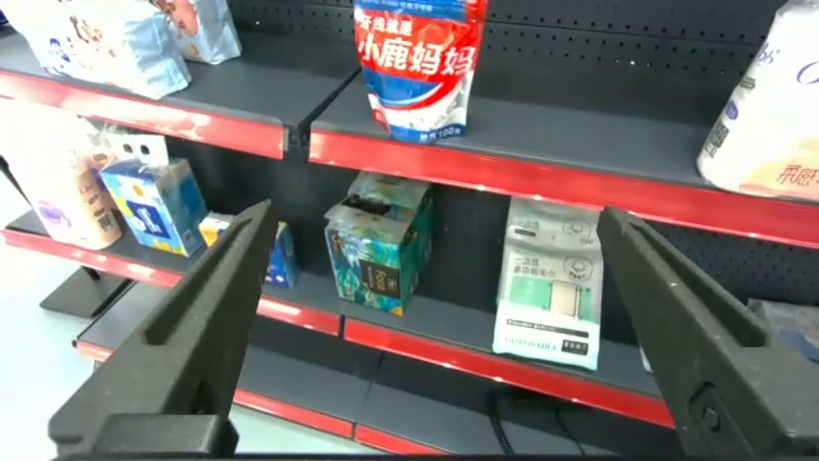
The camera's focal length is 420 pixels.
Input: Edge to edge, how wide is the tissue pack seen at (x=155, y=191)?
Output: 0.156 meters
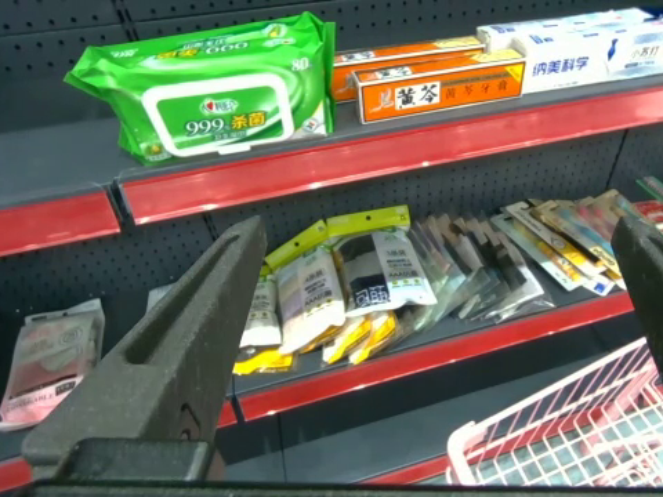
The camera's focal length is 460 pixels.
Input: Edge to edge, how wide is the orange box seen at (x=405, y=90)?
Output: 0.048 meters
